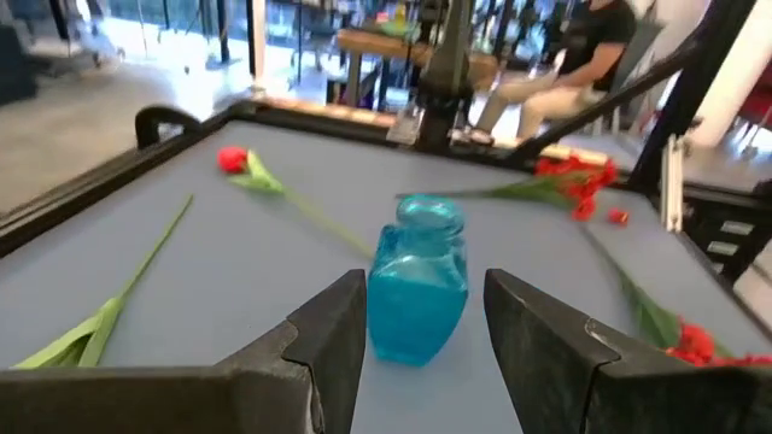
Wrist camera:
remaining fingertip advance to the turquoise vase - 12.8 cm.
